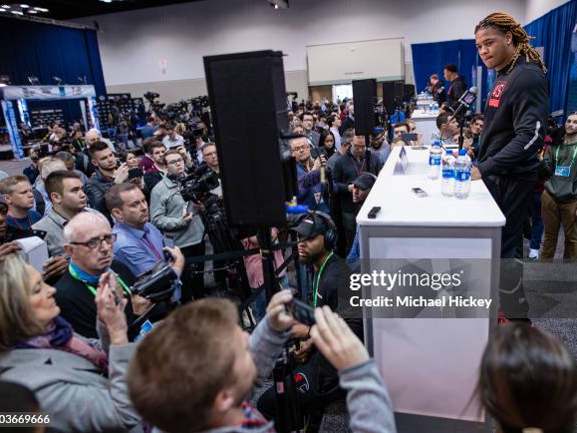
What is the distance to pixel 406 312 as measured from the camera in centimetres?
186

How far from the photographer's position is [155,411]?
795mm

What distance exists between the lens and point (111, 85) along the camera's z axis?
60.2 feet

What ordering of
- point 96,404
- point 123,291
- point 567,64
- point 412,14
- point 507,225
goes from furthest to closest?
point 412,14 → point 567,64 → point 507,225 → point 123,291 → point 96,404

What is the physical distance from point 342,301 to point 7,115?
13.0 meters

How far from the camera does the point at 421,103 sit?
8.94m

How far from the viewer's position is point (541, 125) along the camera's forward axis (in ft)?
6.69

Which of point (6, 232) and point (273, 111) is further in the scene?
point (6, 232)

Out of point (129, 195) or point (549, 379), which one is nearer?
point (549, 379)

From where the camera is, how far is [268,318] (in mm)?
1195

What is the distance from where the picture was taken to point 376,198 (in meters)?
2.07

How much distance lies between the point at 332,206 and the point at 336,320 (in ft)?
10.0

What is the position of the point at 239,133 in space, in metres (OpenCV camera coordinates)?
(-0.16, -0.27, 1.33)

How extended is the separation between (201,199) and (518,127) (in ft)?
5.97

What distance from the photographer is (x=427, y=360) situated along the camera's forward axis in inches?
73.4

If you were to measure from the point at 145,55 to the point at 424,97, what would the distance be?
480 inches

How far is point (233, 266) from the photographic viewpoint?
321 centimetres

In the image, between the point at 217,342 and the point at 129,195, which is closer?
the point at 217,342

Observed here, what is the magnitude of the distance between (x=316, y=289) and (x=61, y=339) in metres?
1.21

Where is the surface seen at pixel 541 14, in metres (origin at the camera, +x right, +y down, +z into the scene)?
(6.12, -4.88, 10.21)

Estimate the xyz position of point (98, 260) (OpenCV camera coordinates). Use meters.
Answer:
(-0.83, 0.19, 1.81)

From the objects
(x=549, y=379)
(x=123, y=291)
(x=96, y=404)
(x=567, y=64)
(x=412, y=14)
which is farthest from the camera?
(x=412, y=14)

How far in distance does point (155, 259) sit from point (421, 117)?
5208 millimetres
